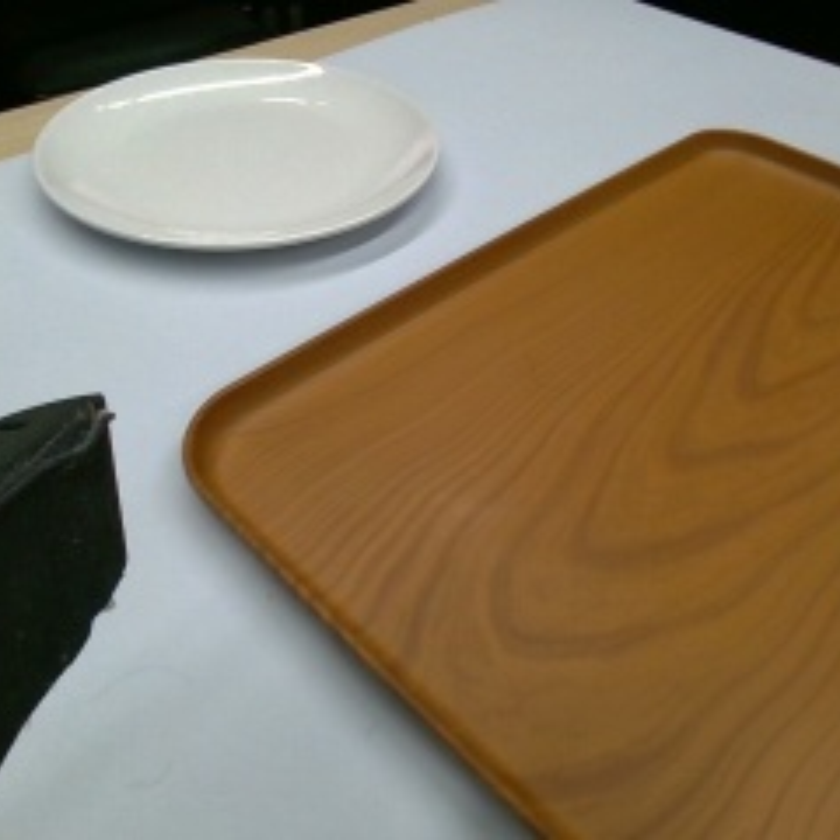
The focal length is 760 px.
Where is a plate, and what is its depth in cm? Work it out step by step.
Position in the image: (222, 152)
Opposite edges: (33, 155), (435, 155)
Size in the image = 435 - 33 = 402 px
Actual size ≈ 19.7 cm
Depth = focal length · actual size / size in the image = 760 · 19.7 / 402 = 37.2 cm
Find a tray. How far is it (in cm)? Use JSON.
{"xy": [537, 470], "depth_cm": 25.7}
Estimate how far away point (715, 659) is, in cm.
21.3
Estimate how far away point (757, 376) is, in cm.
29.9
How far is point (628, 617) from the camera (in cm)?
22.0
